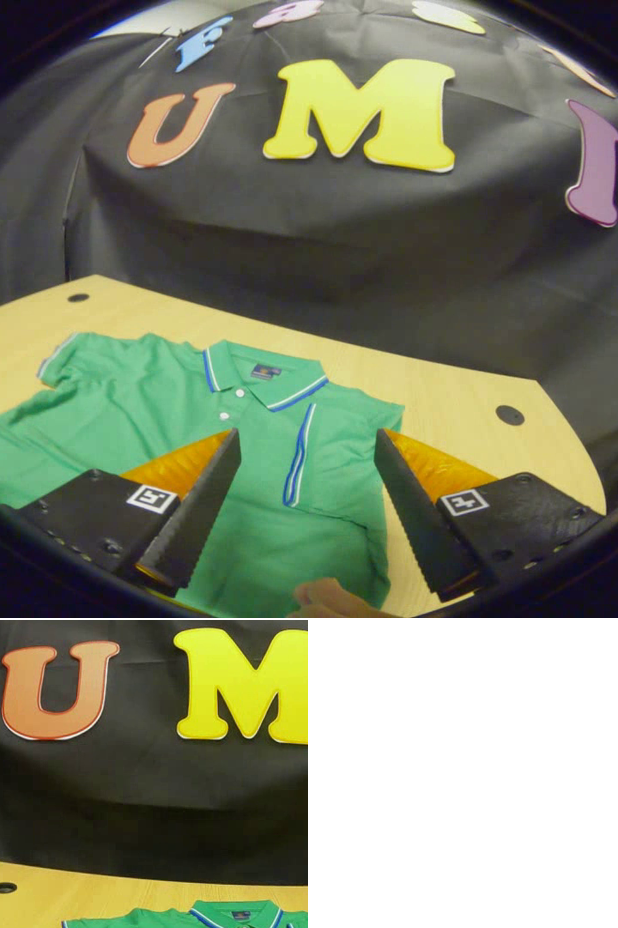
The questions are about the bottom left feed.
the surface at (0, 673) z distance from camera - 25.9 inches
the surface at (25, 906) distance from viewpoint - 16.1 inches
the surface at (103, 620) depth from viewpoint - 26.7 inches
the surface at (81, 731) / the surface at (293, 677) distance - 19.8 inches
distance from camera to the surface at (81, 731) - 25.3 inches
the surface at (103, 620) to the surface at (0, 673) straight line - 12.0 inches
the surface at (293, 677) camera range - 24.1 inches
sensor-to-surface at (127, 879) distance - 22.4 inches
